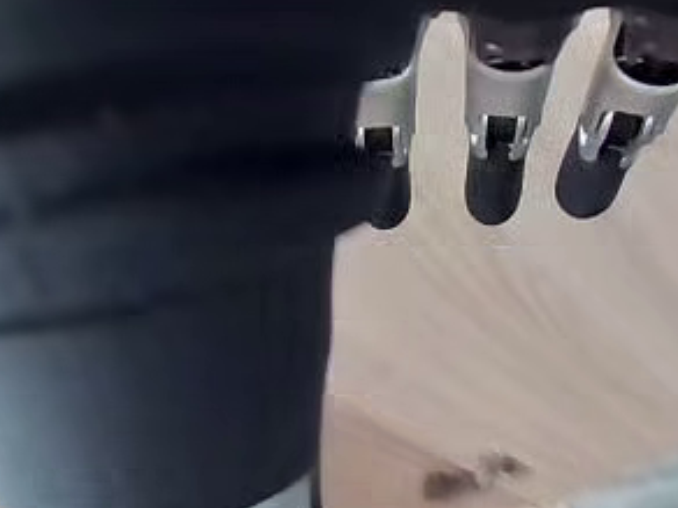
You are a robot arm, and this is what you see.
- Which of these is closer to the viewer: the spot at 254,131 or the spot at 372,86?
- The spot at 254,131.
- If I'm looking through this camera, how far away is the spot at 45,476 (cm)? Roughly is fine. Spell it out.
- Seven centimetres.
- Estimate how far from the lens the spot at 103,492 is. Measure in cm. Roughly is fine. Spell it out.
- Seven centimetres.
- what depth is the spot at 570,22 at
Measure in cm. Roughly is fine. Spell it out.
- Thirteen centimetres.
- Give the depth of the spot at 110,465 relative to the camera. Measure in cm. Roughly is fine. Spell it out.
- Seven centimetres.
